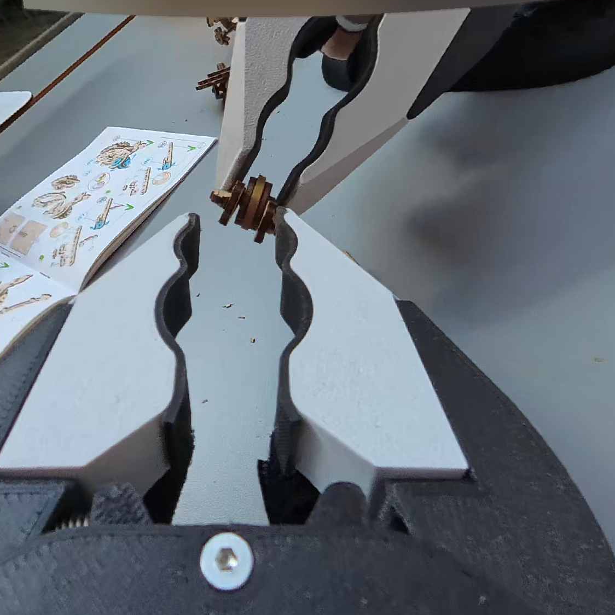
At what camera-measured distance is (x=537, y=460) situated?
0.241 feet

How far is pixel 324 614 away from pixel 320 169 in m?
0.133

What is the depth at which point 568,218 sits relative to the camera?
0.208 metres

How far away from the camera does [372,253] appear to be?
22.2 cm

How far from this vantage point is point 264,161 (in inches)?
11.20

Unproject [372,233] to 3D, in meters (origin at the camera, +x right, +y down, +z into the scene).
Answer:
(0.031, -0.040, 0.229)

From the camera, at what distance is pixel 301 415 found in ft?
0.243

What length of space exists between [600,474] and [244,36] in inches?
7.05

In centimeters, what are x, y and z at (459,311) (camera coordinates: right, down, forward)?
(6.0, -0.1, 19.5)

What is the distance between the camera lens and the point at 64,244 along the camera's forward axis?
10.79 inches

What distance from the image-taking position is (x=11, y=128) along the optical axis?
0.439 m

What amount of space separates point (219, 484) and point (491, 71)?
10.32 inches

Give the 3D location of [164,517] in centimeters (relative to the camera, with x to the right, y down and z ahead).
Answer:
(-5.6, 7.8, 17.3)

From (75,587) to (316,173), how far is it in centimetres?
13.6

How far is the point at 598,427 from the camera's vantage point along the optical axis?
0.163 m

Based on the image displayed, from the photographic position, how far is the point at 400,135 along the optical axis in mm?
265
